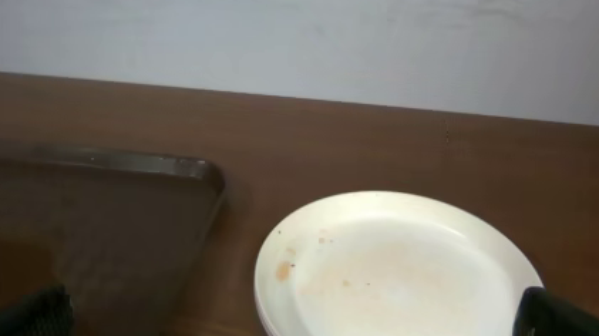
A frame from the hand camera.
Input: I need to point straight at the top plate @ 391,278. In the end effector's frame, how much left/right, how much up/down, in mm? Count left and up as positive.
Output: (-71, -158)
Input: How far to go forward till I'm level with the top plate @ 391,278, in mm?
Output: 190
